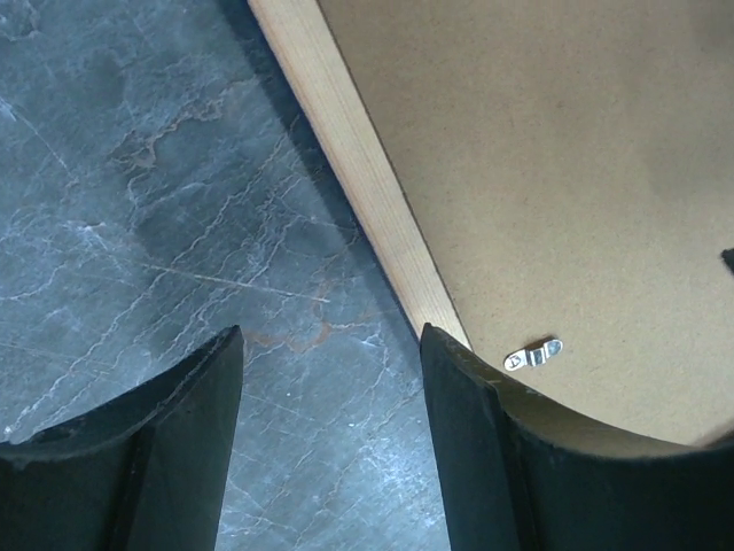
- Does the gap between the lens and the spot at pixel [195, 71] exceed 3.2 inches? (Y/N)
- Y
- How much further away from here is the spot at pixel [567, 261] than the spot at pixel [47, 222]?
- about 2 inches
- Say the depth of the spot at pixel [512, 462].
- about 3 inches
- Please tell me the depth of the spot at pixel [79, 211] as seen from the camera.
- about 6 inches
